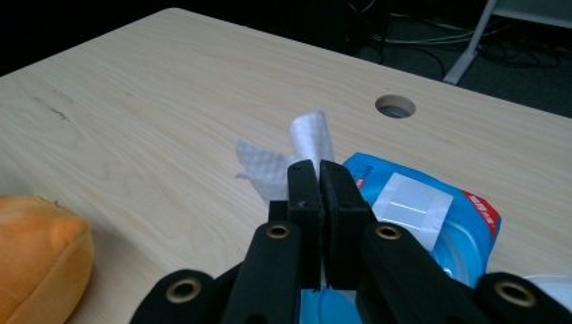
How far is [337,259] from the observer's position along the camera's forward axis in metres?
0.075

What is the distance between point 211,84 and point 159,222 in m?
0.228

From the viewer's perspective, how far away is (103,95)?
0.420m

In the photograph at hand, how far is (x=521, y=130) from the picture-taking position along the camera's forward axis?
33.0cm

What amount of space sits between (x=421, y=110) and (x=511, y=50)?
6.481 feet

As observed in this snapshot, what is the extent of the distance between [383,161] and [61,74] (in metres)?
0.518

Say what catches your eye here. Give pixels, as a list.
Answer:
- white wipe (305, 138)

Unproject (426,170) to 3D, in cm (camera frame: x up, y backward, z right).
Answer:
(-0.9, -29.7, 14.4)

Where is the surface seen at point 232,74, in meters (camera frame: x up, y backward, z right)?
(0.130, -0.439, -0.079)

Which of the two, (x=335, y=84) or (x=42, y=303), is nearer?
(x=42, y=303)

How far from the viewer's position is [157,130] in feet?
1.183

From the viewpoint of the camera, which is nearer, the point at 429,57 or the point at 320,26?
the point at 320,26

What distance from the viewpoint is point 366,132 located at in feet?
1.115

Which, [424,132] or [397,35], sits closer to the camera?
[424,132]

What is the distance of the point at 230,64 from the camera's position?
0.462 m

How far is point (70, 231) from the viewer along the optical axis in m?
0.191

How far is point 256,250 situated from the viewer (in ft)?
0.204

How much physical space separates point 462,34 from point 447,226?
2.207 meters
